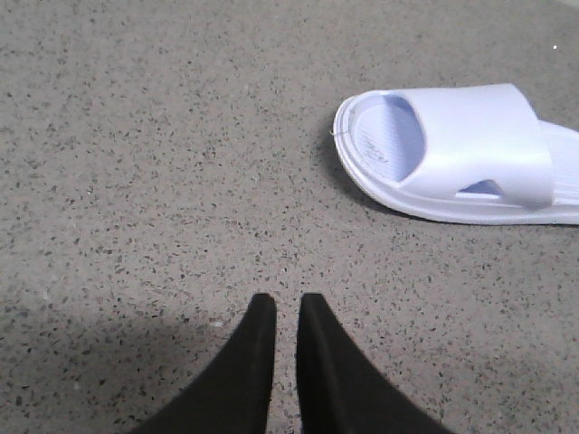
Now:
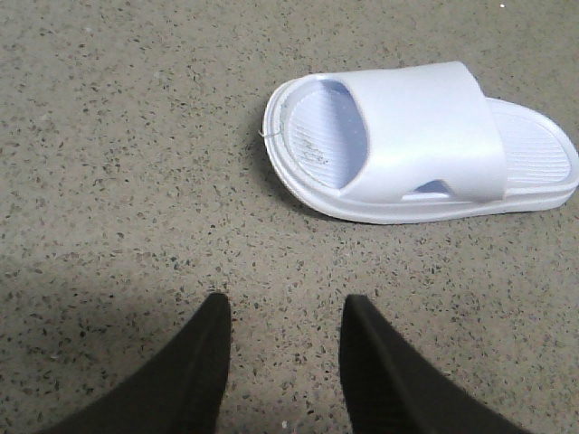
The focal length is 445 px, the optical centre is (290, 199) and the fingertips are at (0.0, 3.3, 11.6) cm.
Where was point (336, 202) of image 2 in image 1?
[395, 193]
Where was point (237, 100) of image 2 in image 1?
[310, 111]
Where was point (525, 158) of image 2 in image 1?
[573, 176]
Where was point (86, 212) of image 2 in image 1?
[189, 185]
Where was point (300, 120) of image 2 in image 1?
[365, 126]
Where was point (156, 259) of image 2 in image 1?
[241, 227]
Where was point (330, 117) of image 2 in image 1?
[390, 127]
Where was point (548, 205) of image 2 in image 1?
out of view
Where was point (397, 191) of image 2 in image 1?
[451, 186]
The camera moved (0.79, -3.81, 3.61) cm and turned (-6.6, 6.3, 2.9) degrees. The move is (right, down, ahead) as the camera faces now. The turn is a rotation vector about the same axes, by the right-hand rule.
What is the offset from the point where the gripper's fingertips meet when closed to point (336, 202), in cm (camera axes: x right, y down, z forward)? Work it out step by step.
In image 1: (395, 193)
Lens distortion: small
Corrected for the turn = (395, 193) rotated by (6.6, -6.3, -2.9) degrees = (343, 138)
Parallax in y = 138 - 202 = -64 px
Pixels from centre = 138 - 199 = -61 px
Depth = (focal length × move down - pixels from centre × move ahead) / parallax = (445 × (-3.81) - (-61) × 3.61) / (-64) = (-1695.45 - (-220.21)) / (-64) = -1475.24 / (-64) = 23.1 cm
Right of the camera = (x - centre x) × depth / focal length = (336 - 290) × 23.1 / 445 = 2.4 cm
Down from the camera = (y - centre y) × depth / focal length = (202 - 199) × 23.1 / 445 = 0.2 cm
Offset = (right, down, depth) - fingertips = (2.4, 0.2, 23.1) - (0.0, 3.3, 11.6) = (2.4, -3.1, 11.5) cm
Is that point where the fingertips would close? no
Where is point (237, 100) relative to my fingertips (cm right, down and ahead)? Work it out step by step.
In image 1: (310, 111)
Lens distortion: small
Corrected for the turn = (310, 111) rotated by (6.6, -6.3, -2.9) degrees = (255, 56)
Parallax in y = 56 - 100 = -44 px
Pixels from centre = 56 - 199 = -143 px
Depth = (focal length × move down - pixels from centre × move ahead) / parallax = (445 × (-3.81) - (-143) × 3.61) / (-44) = (-1695.45 - (-516.23)) / (-44) = -1179.22 / (-44) = 26.8 cm
Right of the camera = (x - centre x) × depth / focal length = (237 - 290) × 26.8 / 445 = -3.2 cm
Down from the camera = (y - centre y) × depth / focal length = (100 - 199) × 26.8 / 445 = -6.0 cm
Offset = (right, down, depth) - fingertips = (-3.2, -6.0, 26.8) - (0.0, 3.3, 11.6) = (-3.2, -9.3, 15.2) cm
Is that point where the fingertips would close? no
